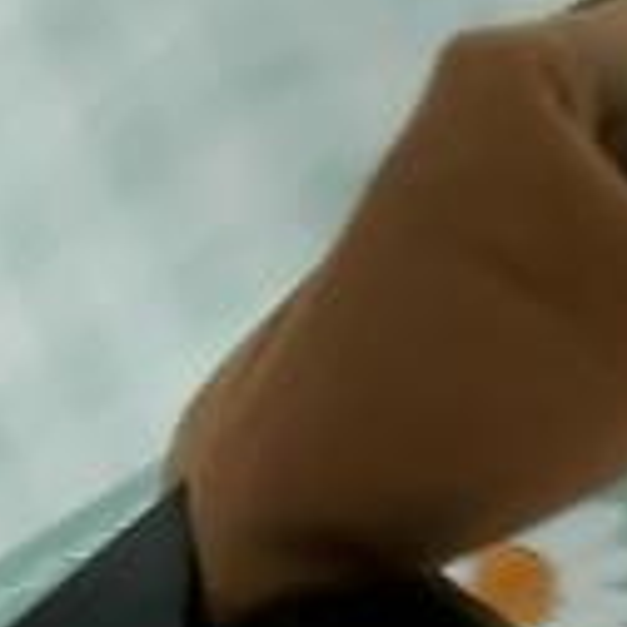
What's the distance from my viewpoint to the point at (87, 405)?
A: 42.8 cm B: 59.9 cm C: 117.7 cm D: 84.0 cm
B
At what distance from the camera does the point at (246, 141) appear?
A: 55.7 cm B: 26.9 cm
A
Depth to the point at (27, 544), please.
A: 62.0 cm B: 16.5 cm C: 32.0 cm
A
80 cm — is the point at (102, 515) closer than that to the camera?
A: Yes B: No
A
